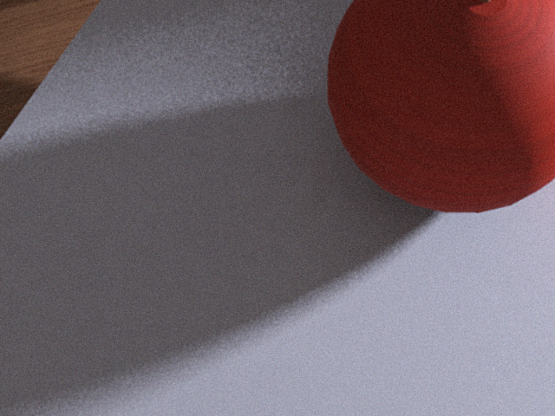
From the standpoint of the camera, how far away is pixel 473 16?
0.669ft

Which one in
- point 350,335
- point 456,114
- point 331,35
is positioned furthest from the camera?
point 331,35

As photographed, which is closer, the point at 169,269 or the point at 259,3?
the point at 169,269

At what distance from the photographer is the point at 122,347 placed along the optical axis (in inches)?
9.17

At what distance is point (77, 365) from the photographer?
0.758 ft

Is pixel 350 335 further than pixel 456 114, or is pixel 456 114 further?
pixel 350 335

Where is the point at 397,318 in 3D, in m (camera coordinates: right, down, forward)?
(0.030, 0.028, 0.237)

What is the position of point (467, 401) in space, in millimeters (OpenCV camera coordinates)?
(46, 47, 227)

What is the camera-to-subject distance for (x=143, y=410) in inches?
8.89

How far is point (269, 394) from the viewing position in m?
0.228

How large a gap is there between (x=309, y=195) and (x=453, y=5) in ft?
0.228

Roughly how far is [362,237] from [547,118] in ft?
0.203

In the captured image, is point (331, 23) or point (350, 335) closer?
point (350, 335)

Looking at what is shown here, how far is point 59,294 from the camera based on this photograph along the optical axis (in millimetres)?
240

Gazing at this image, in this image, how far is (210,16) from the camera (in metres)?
0.281

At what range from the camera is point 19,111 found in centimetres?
103.1

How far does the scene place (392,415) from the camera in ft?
0.739

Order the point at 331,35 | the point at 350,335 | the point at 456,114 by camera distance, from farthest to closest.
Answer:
1. the point at 331,35
2. the point at 350,335
3. the point at 456,114

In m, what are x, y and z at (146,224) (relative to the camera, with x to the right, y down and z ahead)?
(-0.035, 0.004, 0.249)

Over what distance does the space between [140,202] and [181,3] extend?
0.224 ft

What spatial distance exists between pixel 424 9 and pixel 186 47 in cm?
9.1

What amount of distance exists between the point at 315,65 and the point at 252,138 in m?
0.031

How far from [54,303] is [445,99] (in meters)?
0.110
